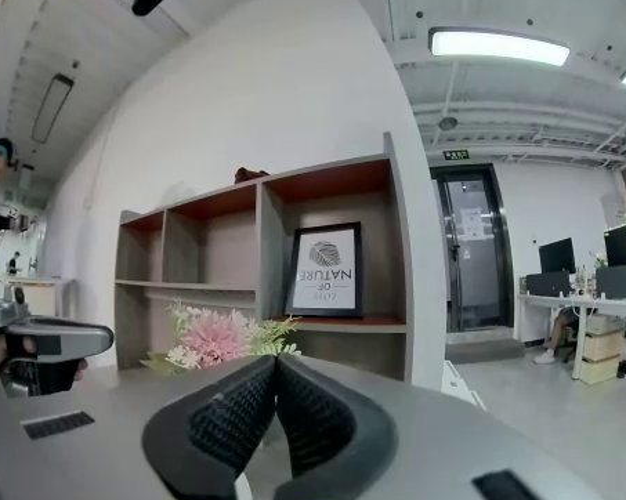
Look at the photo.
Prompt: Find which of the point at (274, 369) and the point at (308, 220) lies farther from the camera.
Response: Of the point at (274, 369) and the point at (308, 220), the one sitting further away is the point at (308, 220).

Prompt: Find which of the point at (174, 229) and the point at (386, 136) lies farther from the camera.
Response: Of the point at (174, 229) and the point at (386, 136), the one sitting further away is the point at (174, 229).

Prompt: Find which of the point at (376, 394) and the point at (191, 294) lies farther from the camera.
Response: Of the point at (376, 394) and the point at (191, 294), the one sitting further away is the point at (191, 294).

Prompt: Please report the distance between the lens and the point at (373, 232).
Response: The distance from the camera to the point at (373, 232) comes out to 443 millimetres.

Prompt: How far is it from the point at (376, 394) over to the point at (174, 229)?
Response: In the real scene, the point at (376, 394) and the point at (174, 229) are separated by 599 millimetres, point to point.

